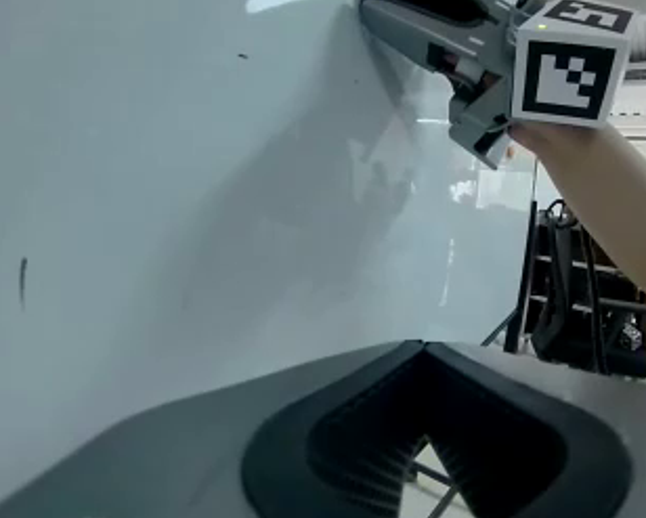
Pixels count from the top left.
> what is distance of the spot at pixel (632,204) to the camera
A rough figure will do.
7 inches
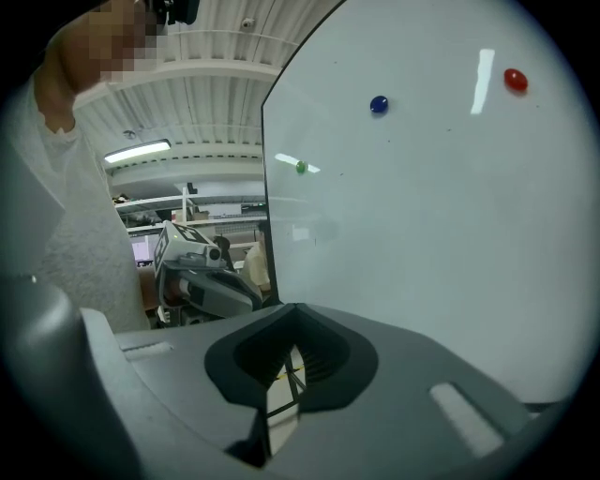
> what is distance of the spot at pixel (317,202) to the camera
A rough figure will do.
12 inches
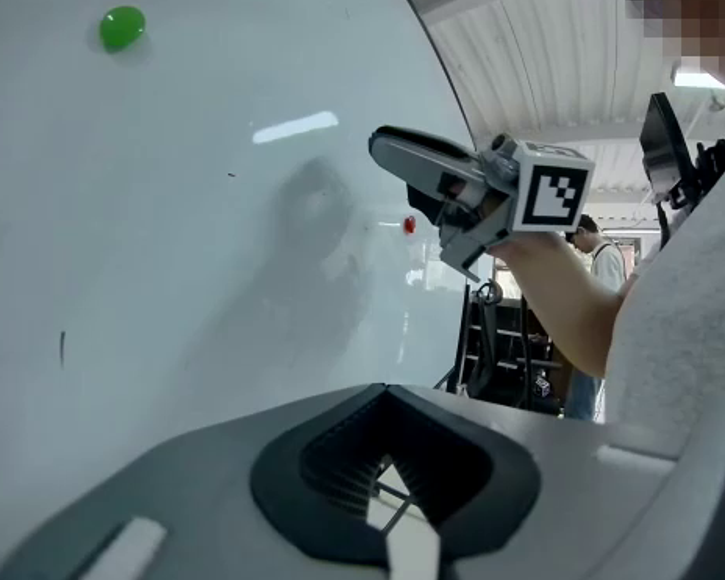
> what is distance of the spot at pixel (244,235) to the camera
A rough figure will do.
7 inches
